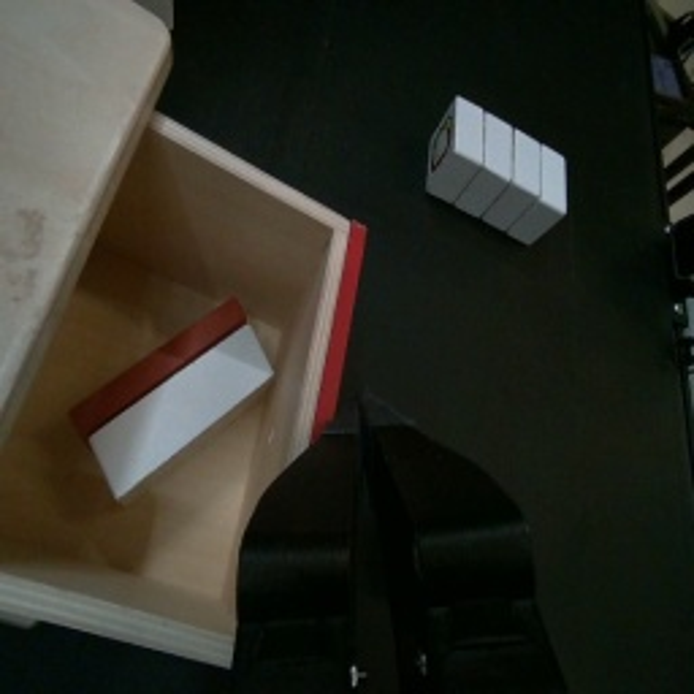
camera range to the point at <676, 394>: 34 cm
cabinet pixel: <63, 191>
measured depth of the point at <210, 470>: 21 cm
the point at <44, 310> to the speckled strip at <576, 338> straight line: not in the image
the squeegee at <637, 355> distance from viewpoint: not in this picture
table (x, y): <516, 380>
